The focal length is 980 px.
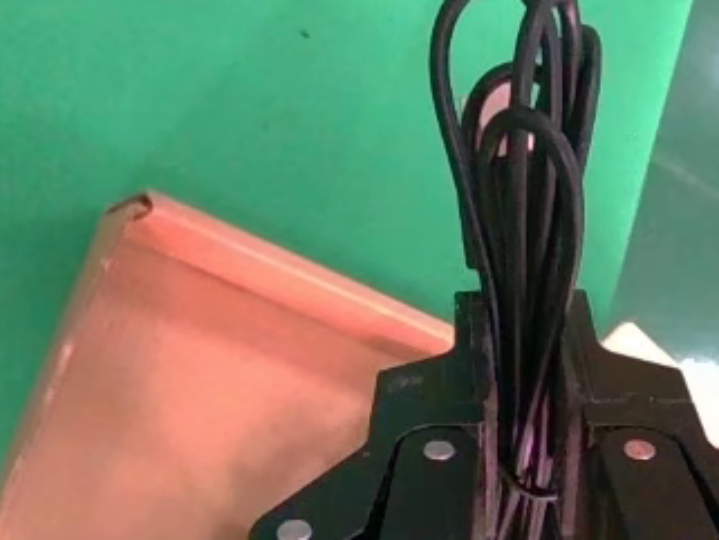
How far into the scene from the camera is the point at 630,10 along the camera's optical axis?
52.1 centimetres

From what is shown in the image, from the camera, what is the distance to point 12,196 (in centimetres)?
35.7

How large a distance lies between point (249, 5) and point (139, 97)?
0.208 ft

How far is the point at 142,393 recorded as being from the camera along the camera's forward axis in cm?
36.5

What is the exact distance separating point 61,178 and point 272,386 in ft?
0.36

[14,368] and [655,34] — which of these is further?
[655,34]

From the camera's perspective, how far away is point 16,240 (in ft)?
1.17

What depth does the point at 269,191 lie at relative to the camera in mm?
405

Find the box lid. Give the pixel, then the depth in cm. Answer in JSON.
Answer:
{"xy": [184, 424], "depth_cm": 37.1}

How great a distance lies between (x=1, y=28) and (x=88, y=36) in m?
0.03

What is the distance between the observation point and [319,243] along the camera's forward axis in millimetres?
412

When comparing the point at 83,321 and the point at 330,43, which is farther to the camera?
the point at 330,43

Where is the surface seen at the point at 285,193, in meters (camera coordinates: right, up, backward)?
(-0.029, 0.031, -0.407)

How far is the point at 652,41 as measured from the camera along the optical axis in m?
0.53

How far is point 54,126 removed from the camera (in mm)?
368

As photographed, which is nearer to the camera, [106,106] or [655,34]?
[106,106]

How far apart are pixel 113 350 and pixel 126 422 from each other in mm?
26

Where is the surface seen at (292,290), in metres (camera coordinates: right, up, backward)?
(-0.024, -0.008, -0.373)
